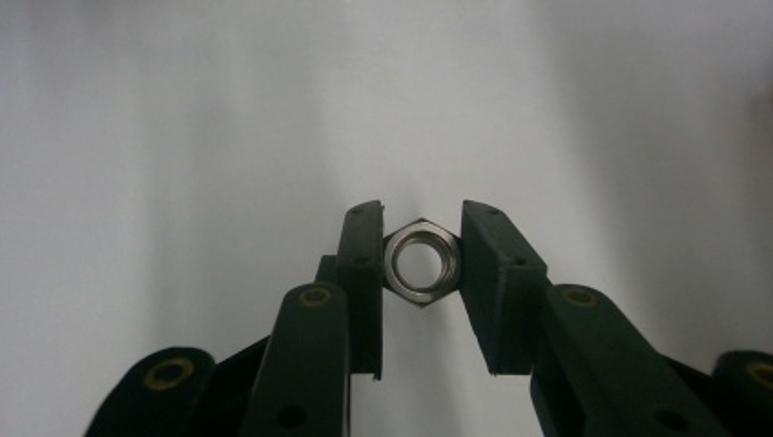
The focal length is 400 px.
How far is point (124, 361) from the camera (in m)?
0.13
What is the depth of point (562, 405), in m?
0.06
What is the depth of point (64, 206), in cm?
14.4
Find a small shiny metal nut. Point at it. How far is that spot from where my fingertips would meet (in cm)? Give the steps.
Where the fingertips would meet: at (417, 241), depth ≈ 11.2 cm
Small shiny metal nut: at (422, 232), depth ≈ 8.6 cm
Forward = object depth - fingertip depth = 8.6 - 11.2 = -2.6 cm
Right of the fingertips ≈ -0.1 cm
Down from the fingertips ≈ -0.3 cm
Straight-line distance = √(forward² + right² + down²) = √((-2.6)² + (-0.1)² + (-0.3)²) = 2.6 cm
